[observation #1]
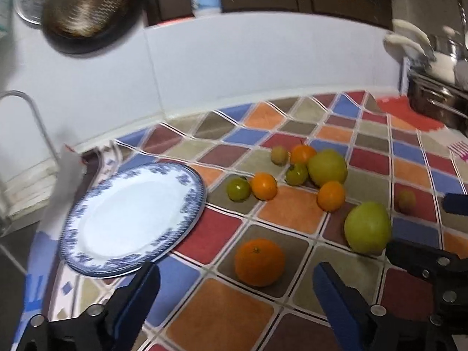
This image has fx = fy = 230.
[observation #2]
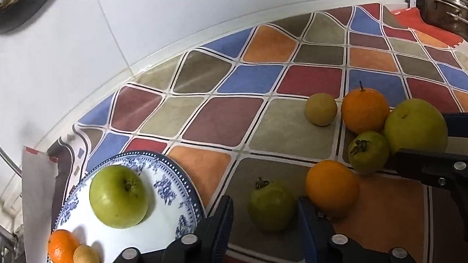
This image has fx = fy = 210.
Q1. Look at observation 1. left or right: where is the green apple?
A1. Right.

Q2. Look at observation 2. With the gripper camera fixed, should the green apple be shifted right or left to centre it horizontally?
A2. Right.

